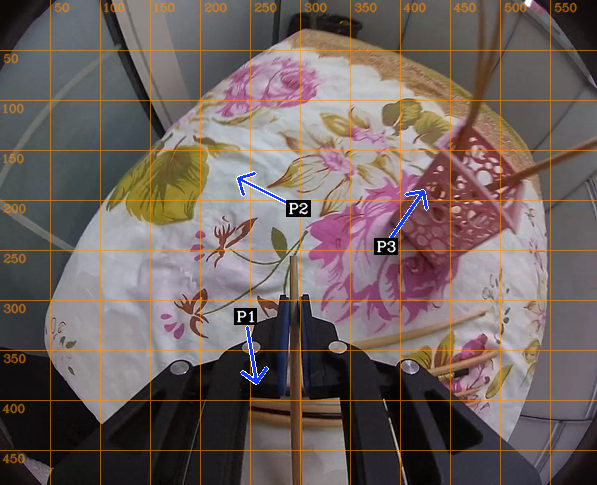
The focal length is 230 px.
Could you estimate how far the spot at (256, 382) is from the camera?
6.5 cm.
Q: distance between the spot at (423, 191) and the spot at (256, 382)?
15.2 cm.
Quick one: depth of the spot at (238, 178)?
20.8 cm.
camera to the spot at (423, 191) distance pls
14.1 cm.
